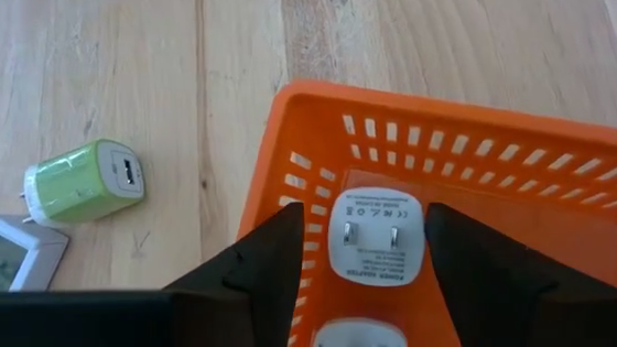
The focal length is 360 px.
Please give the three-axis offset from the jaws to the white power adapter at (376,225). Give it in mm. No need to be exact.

Right by 4 millimeters, down by 4 millimeters and forward by 1 millimeter

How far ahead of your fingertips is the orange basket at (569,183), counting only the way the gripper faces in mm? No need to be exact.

6 millimeters

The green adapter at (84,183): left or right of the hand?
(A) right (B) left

B

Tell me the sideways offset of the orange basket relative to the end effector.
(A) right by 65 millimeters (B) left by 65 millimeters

A

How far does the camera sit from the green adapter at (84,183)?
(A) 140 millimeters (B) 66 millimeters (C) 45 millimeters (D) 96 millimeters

A

